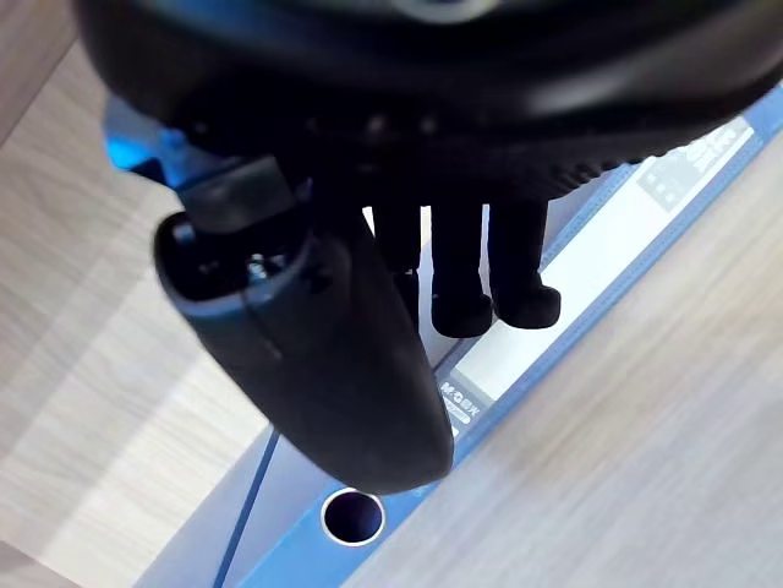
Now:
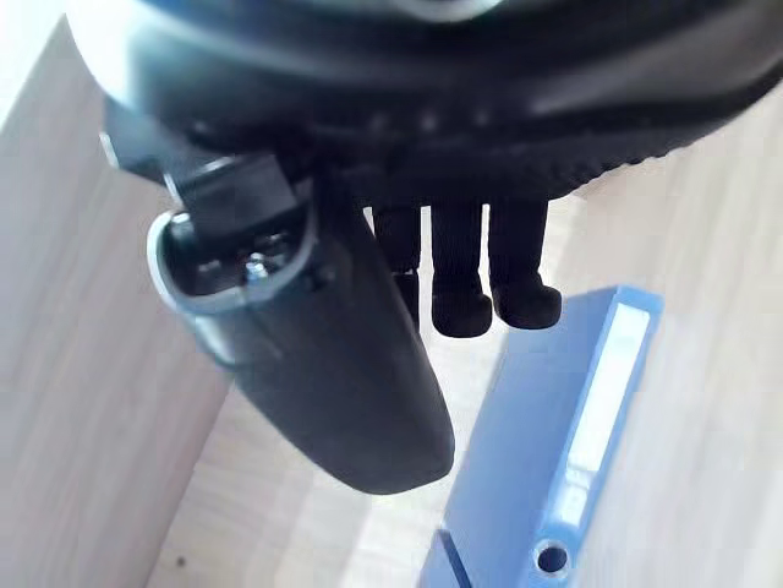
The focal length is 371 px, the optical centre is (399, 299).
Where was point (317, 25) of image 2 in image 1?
on the gripper
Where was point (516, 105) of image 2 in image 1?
on the gripper
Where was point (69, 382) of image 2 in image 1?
out of view
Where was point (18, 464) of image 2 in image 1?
out of view
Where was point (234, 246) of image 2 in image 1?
on the gripper
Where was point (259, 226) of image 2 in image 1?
on the gripper
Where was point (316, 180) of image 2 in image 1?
on the gripper
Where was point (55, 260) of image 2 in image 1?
out of view
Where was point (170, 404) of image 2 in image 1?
out of view
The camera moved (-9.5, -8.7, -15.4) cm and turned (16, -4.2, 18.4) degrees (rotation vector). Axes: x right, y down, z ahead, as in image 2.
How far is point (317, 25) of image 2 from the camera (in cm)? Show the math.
In image 1: it moves with the camera, so can't triangulate
Depth by eye ≈ 3.8 cm
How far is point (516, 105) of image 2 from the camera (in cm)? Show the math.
In image 1: it moves with the camera, so can't triangulate
Depth by eye ≈ 4.6 cm
